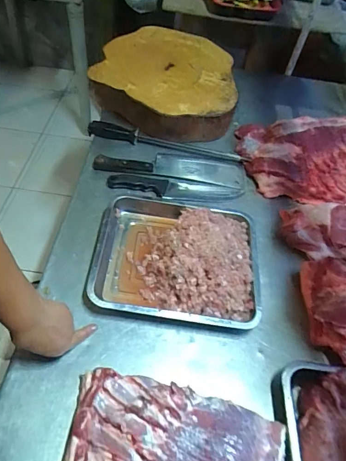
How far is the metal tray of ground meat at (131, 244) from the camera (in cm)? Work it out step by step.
Endpoints: (92, 253), (259, 277)
Actual size ≈ 31.7 cm
Size in pixels = √((259 - 92)² + (277 - 253)²) = 169 px
Focal length ≈ 370 px
Depth = focal length · actual size / size in pixels = 370 · 31.7 / 169 = 69.4 cm
